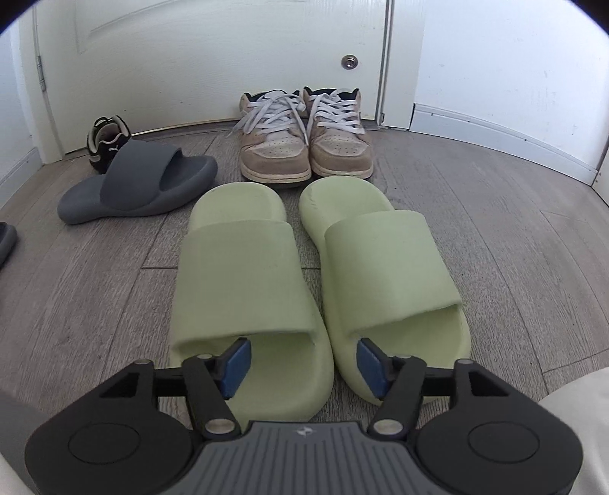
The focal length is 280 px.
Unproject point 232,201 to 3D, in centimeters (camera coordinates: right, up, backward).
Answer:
(-7.4, 7.7, -28.4)

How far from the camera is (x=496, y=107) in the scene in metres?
0.460

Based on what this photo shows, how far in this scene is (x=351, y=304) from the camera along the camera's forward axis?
7.27 inches

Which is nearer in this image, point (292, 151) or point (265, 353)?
point (265, 353)

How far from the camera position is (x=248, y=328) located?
15.4cm

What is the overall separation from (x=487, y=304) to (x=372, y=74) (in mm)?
469

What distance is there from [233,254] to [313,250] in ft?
0.405

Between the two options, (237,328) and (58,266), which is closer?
(237,328)

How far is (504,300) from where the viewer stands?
246 millimetres

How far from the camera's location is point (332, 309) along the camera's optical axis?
8.05 inches

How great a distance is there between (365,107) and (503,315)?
0.471 meters

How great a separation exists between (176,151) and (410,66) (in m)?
0.459

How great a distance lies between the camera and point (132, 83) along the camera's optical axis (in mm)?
426

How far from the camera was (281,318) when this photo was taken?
0.532ft

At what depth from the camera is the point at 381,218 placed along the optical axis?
19.5cm

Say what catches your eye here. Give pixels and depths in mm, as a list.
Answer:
- white door (213, 57): 413 mm

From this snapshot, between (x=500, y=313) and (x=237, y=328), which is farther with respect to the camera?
(x=500, y=313)

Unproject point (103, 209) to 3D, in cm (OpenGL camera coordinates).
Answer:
(-26.9, 8.8, -30.8)
